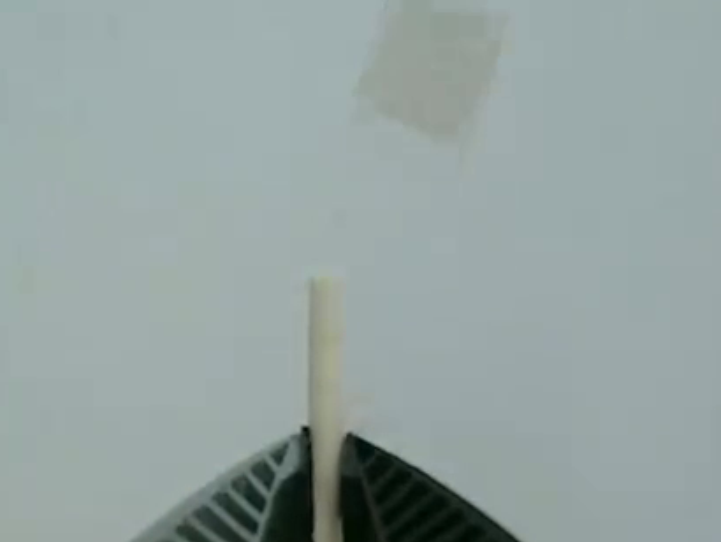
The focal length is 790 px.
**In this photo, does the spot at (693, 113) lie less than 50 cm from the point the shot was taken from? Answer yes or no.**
Yes.

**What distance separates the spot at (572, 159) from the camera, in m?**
0.342

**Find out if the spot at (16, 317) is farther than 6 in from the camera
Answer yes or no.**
Yes.

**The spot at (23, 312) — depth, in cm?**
29.8

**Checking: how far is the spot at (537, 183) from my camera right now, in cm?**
34.1

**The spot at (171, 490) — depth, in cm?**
32.3

